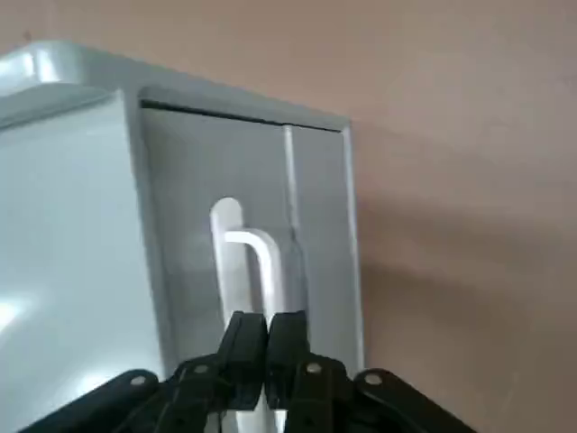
Okay, point (397, 152) versus point (52, 210): which one's closer to the camera? -> point (52, 210)
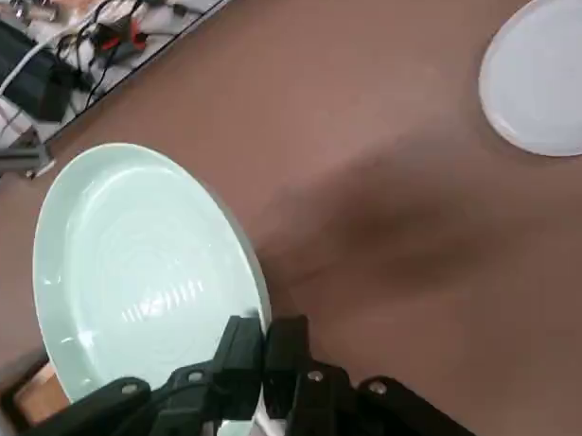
Okay, point (544, 225) versus point (303, 159): which one's closer to the camera? -> point (544, 225)
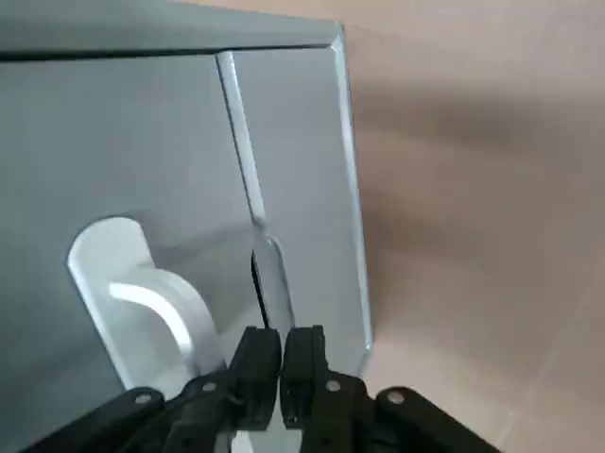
Okay, point (68, 361) versus point (406, 108): which one's closer to the camera? -> point (68, 361)
